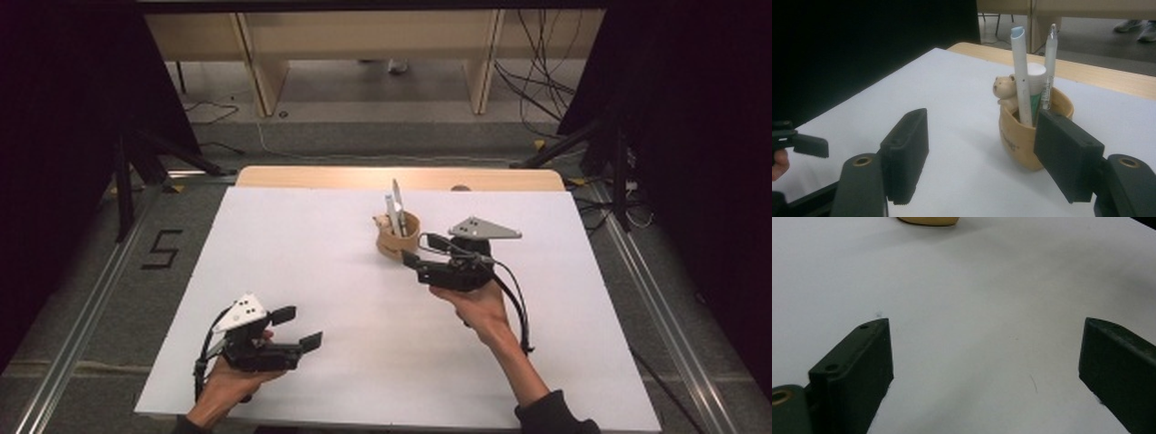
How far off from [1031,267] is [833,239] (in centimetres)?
20.3

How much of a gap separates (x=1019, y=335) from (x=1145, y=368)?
138mm

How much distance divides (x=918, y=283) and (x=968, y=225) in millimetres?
140

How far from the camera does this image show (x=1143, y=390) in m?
0.075

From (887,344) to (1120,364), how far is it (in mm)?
76

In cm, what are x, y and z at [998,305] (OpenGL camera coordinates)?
(3.1, 1.8, -23.1)

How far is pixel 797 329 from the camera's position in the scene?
16.7cm

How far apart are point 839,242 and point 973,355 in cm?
16.4

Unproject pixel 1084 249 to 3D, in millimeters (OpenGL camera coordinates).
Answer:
(165, 105, -352)

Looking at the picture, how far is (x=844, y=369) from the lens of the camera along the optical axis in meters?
0.064

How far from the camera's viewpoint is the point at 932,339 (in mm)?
188

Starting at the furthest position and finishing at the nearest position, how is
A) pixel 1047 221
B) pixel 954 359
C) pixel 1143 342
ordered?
pixel 1047 221, pixel 954 359, pixel 1143 342

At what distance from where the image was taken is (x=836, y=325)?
176 millimetres

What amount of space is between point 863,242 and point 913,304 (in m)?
0.092

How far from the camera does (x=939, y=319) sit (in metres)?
0.202

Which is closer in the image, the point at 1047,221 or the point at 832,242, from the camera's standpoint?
the point at 832,242

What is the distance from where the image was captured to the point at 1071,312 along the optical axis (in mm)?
248

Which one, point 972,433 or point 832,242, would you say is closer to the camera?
point 972,433

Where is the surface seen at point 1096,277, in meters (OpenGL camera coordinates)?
(0.157, 0.056, -0.305)

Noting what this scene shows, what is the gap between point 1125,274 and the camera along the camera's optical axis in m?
0.329

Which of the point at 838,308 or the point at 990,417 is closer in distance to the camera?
the point at 990,417

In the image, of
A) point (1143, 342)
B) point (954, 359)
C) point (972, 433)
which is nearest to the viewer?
point (1143, 342)

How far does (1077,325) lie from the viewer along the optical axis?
23.6 cm
